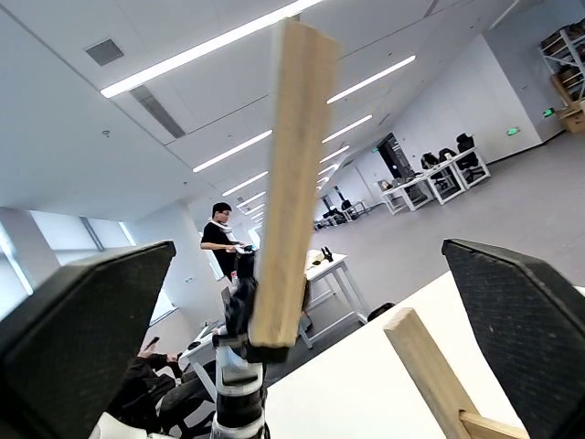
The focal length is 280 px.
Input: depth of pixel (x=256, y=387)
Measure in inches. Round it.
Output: 14 in
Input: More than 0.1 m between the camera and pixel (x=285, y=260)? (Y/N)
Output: Y
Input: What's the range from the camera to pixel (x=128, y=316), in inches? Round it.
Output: 3 in
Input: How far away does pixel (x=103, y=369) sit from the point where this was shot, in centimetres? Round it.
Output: 6 cm
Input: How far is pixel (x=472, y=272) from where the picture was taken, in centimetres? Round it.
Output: 8 cm
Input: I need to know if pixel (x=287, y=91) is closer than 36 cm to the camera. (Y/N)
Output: Y
